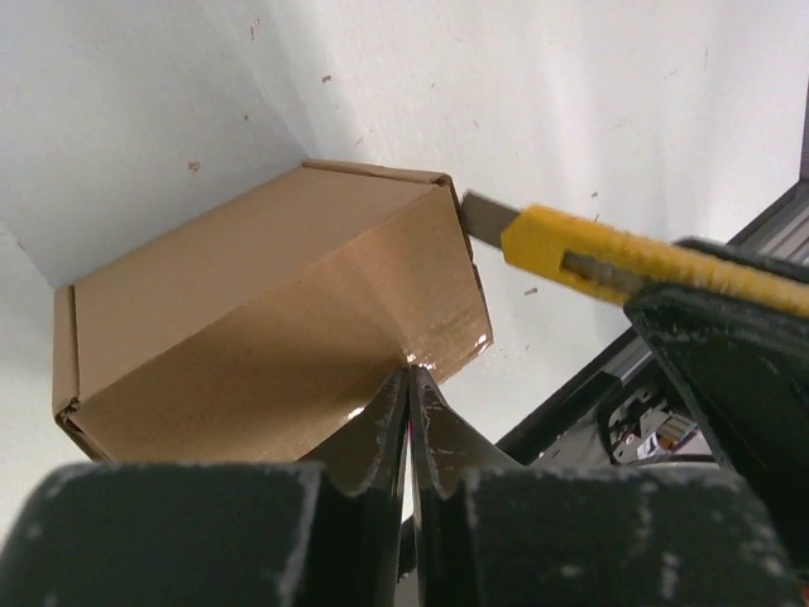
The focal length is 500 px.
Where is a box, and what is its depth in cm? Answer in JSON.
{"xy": [240, 335], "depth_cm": 12.0}
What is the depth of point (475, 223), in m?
0.144
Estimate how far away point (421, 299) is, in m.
0.145
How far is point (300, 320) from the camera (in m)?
0.127
